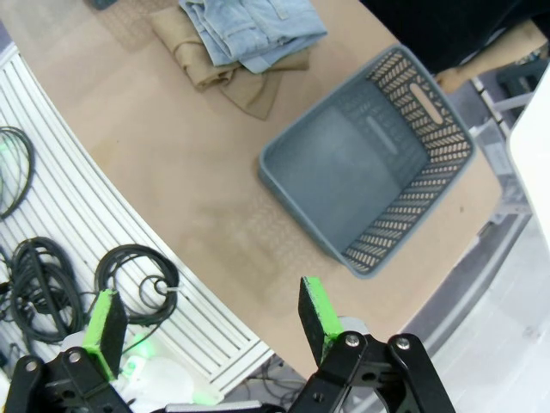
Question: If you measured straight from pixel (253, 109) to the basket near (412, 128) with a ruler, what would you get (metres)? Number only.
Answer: 0.306

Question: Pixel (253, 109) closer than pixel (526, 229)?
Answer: yes

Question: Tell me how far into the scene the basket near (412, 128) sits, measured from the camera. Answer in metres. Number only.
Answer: 0.546

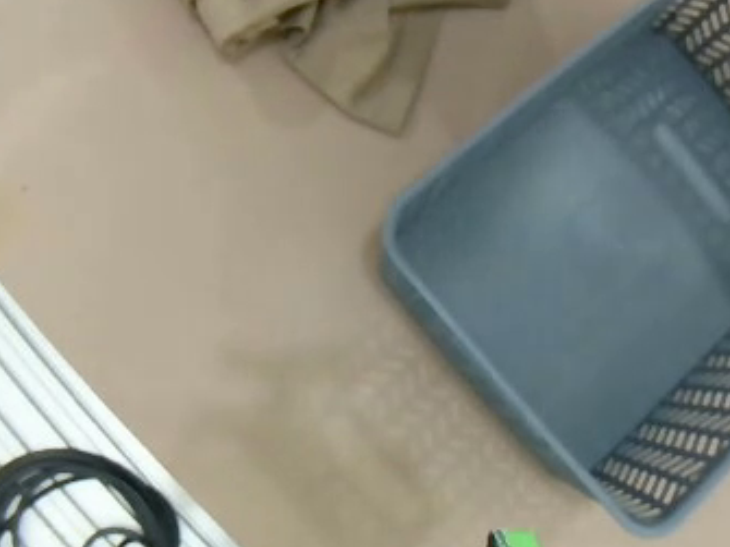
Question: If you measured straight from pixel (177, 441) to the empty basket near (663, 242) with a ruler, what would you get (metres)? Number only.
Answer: 0.360

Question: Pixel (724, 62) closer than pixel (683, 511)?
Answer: no

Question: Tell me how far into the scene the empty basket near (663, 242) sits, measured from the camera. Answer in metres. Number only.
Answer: 0.532

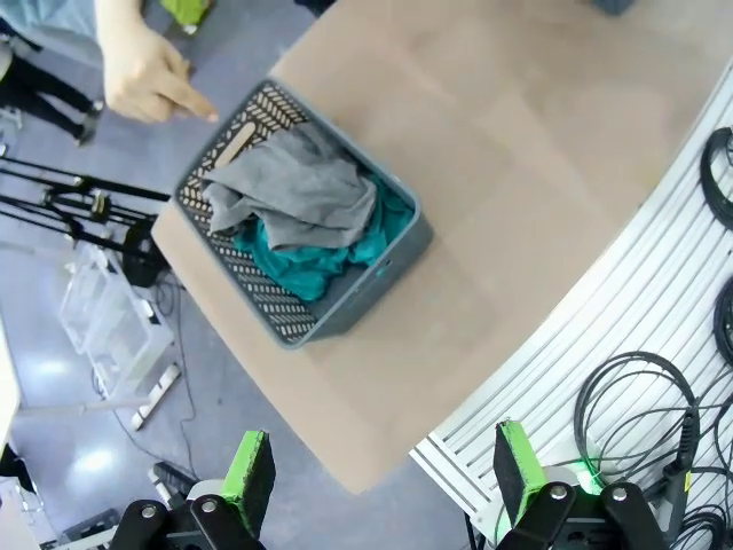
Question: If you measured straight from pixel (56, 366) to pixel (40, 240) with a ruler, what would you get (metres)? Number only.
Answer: 0.831

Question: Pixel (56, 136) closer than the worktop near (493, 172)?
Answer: no

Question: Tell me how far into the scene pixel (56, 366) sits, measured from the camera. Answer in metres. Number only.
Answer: 1.905

